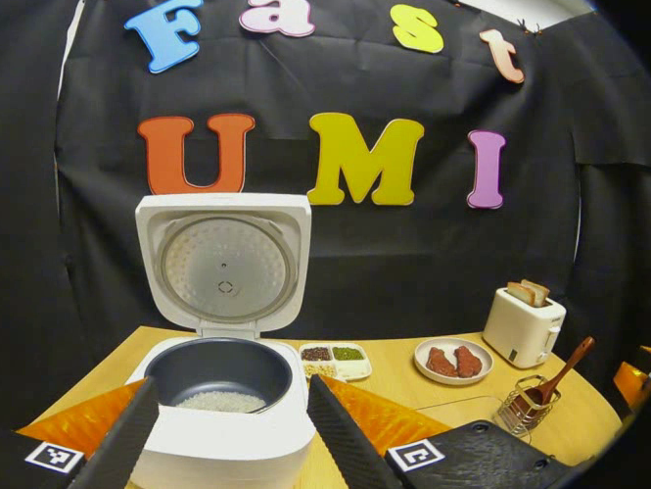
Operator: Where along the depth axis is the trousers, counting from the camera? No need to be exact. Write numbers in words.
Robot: no trousers visible
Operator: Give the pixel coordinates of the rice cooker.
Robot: (222, 438)
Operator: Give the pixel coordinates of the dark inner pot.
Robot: (219, 371)
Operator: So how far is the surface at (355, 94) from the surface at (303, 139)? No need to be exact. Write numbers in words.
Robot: twenty-three centimetres
